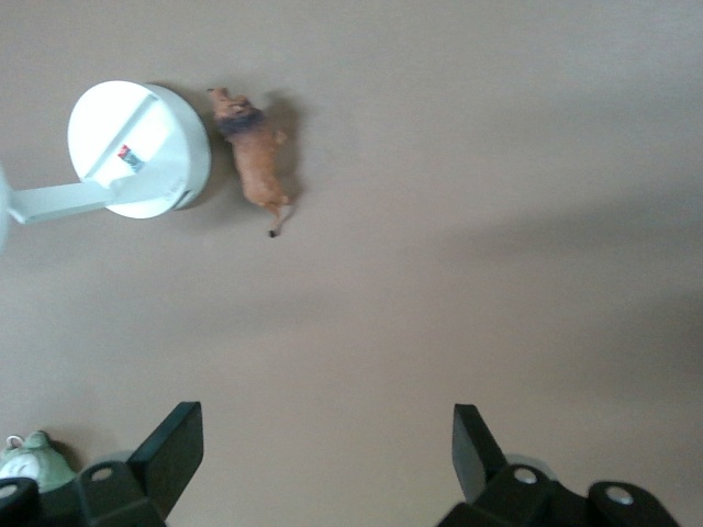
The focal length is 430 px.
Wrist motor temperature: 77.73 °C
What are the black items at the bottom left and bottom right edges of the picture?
The gripper's fingers
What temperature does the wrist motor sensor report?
77.73 °C
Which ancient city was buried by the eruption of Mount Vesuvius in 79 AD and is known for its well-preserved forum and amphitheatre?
The city was Pompeii.
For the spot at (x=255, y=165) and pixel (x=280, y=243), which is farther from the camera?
pixel (x=280, y=243)
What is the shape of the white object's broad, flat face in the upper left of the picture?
The broad, flat face of the white object is circular.
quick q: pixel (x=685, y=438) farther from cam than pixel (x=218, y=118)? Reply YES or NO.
YES
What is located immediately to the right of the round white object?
A small brown animal figurine lies immediately to the right of the round white object.
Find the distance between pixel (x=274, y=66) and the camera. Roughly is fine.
36 cm
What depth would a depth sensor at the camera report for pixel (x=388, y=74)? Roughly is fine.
34 cm
